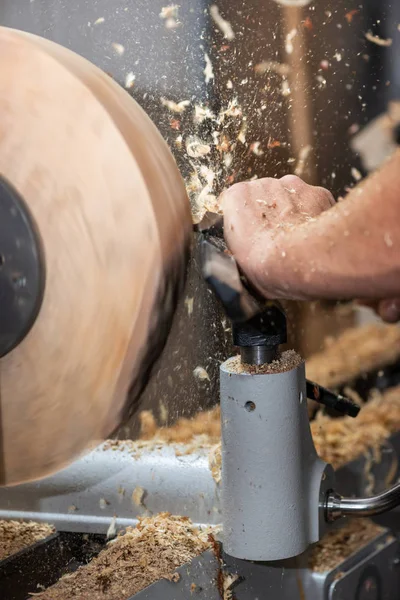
Q: If you stretched a string from the surface at (250, 251) straight to the gray metal post @ (269, 465), how long would it be (cm)?
A: 17.7 centimetres
Q: Could you estimate how far the gray metal post is from the camera (cm)?
A: 90.1 centimetres
Q: Which is nearer in depth, the surface at (280, 4) or the surface at (230, 421)?
A: The surface at (230, 421)
Q: Am I right that the surface at (237, 120) is closer to the camera than the surface at (250, 251), or not? (Y/N)
A: N
Q: What is the Euclidean distance between the surface at (280, 4) and the surface at (237, 120) (cm)?
A: 14.6 centimetres
